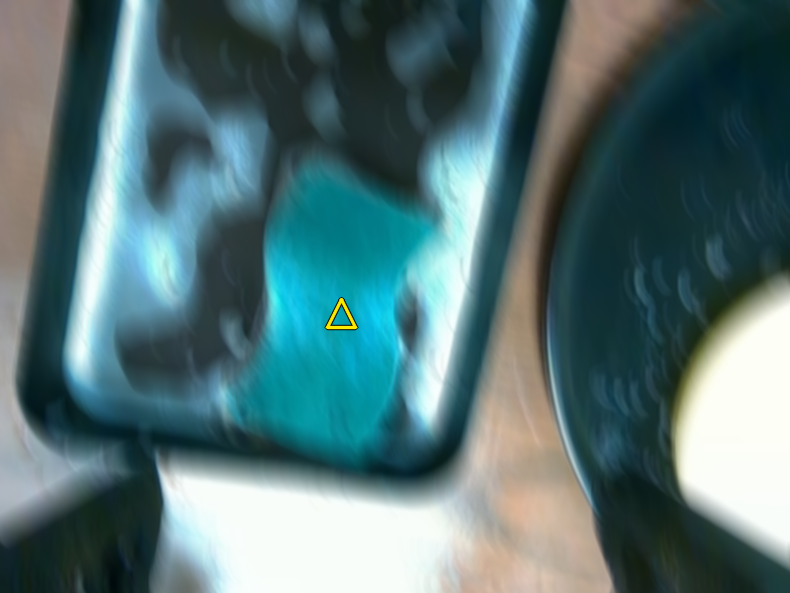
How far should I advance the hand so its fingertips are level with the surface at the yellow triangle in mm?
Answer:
Roughly 135 millimeters.
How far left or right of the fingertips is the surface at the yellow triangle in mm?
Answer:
17 millimeters left to line up with the surface at the yellow triangle.
